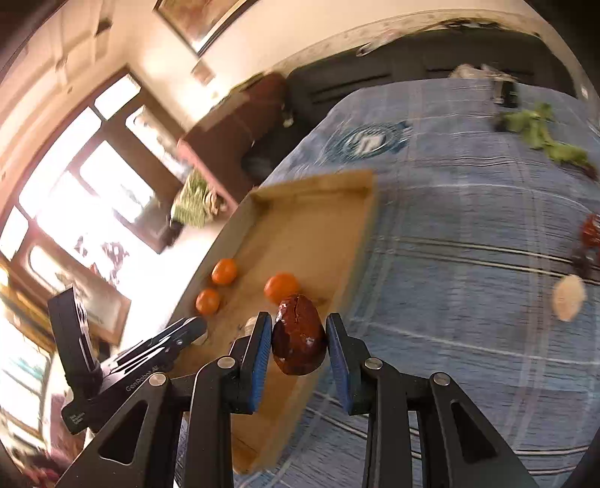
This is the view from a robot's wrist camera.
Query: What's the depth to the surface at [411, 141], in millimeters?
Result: It's roughly 280 mm from the lens.
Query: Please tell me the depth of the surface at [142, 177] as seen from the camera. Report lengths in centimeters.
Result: 246.8 cm or so.
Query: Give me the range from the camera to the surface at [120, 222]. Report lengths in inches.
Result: 95.5 in.
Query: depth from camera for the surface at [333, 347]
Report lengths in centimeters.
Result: That's 9.5 cm.
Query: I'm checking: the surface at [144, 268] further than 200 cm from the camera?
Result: Yes
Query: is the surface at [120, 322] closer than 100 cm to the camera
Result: No
